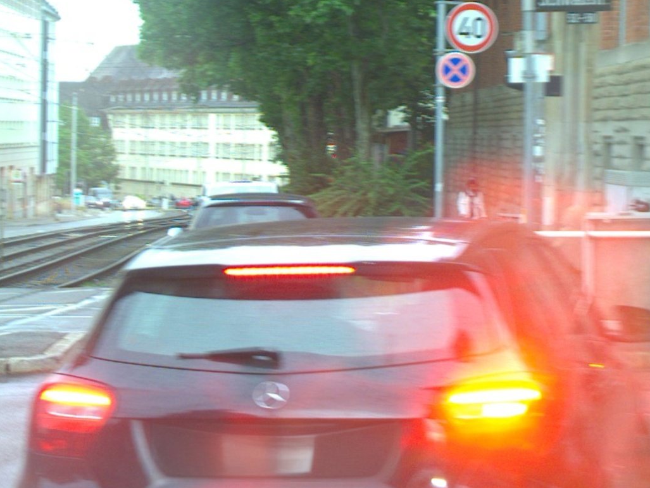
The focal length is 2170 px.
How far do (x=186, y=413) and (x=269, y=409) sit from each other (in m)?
0.26

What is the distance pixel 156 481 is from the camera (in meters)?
5.85

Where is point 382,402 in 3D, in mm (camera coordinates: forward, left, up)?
(5805, -153, -421)

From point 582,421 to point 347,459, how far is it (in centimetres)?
63

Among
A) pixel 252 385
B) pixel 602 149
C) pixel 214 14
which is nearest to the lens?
pixel 252 385

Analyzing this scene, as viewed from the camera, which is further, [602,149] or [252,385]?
[602,149]

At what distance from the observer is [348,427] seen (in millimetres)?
5838

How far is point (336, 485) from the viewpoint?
5803mm

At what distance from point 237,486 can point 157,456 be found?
297mm

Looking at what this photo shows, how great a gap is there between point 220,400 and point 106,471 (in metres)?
0.37

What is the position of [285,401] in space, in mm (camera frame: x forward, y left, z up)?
(5852, 108, -421)

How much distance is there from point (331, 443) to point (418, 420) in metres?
0.24

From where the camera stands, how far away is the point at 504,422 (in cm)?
592

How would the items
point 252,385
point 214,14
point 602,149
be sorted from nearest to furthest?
point 252,385 < point 602,149 < point 214,14

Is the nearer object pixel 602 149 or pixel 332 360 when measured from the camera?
pixel 332 360

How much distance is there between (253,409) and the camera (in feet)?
19.2

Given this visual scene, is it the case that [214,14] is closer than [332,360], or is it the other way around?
[332,360]

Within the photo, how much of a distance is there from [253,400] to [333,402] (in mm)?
224

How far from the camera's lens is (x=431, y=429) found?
584cm

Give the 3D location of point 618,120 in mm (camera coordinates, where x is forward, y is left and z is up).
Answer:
(35706, -4790, 2008)

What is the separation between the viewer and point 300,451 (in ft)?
18.8

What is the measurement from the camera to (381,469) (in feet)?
19.0

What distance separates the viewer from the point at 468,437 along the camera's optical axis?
19.1 feet
